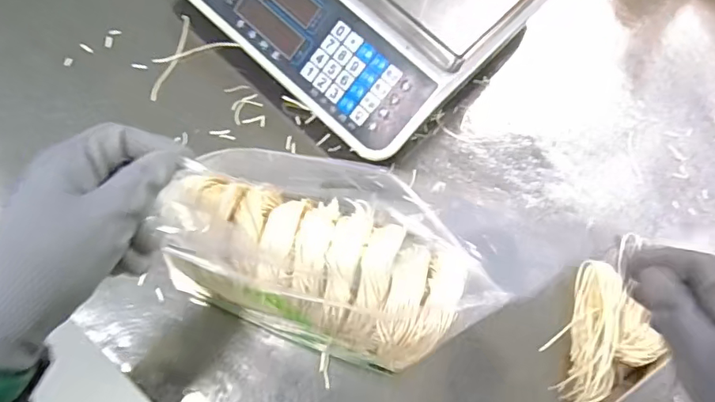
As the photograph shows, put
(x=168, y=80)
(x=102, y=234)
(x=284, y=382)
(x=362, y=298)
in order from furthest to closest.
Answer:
1. (x=168, y=80)
2. (x=284, y=382)
3. (x=362, y=298)
4. (x=102, y=234)

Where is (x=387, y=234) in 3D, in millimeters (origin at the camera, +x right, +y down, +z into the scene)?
(23, 26, 413)

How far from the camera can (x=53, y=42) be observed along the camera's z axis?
0.559 m

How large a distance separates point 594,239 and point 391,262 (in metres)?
0.276

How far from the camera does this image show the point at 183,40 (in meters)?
0.588

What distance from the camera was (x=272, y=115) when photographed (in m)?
0.573

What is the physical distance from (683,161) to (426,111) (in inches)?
12.77

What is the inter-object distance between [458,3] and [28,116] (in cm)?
44.0

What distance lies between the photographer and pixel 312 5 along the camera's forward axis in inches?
20.64

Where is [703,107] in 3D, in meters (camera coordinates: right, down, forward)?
(0.415, -0.112, 0.638)

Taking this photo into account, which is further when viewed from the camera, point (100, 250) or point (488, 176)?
point (488, 176)

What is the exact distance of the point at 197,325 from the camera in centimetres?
50.8

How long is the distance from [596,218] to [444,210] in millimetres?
166

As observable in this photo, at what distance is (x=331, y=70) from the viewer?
0.527 meters

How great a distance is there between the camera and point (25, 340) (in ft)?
0.831

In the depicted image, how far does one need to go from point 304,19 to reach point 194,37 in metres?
0.144

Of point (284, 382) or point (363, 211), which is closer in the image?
point (363, 211)

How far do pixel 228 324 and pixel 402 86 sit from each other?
0.286 metres

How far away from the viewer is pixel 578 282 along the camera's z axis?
53.6 cm

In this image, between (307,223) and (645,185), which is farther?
(645,185)

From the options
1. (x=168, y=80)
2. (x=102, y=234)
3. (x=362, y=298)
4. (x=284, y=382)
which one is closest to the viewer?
(x=102, y=234)

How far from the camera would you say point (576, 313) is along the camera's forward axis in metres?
0.527

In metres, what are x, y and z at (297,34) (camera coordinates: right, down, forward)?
(-0.060, -0.167, 0.532)
